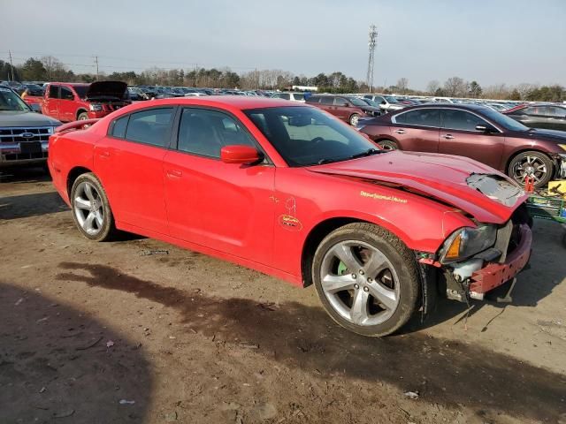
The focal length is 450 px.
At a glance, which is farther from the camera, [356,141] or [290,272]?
[356,141]

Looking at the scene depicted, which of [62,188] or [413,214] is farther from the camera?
[62,188]

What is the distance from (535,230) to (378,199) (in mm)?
3871

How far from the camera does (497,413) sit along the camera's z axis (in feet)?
8.29

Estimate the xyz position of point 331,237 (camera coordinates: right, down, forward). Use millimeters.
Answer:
(348, 182, 3273)

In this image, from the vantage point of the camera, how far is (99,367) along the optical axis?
2.89 metres

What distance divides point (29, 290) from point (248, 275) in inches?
75.6

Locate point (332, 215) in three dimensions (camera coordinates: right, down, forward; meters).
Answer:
(0.35, 0.03, 3.24)

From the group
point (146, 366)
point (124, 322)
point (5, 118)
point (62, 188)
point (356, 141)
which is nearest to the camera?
point (146, 366)

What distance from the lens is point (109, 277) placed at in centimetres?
425

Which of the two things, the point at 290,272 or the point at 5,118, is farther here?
the point at 5,118

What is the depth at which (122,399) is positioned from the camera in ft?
8.49

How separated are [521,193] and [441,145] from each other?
5314mm

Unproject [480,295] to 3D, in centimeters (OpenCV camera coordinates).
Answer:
(131, 55, 300)

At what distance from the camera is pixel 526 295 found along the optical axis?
13.1 ft

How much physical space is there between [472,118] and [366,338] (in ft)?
22.7

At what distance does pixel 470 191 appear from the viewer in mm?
3346

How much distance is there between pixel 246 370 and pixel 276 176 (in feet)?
4.76

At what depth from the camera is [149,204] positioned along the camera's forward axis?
4.45m

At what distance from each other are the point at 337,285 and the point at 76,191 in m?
3.48

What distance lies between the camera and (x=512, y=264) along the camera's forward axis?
321cm

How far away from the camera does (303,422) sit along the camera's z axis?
2.44m

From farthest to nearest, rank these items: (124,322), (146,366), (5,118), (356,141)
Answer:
(5,118) > (356,141) > (124,322) > (146,366)
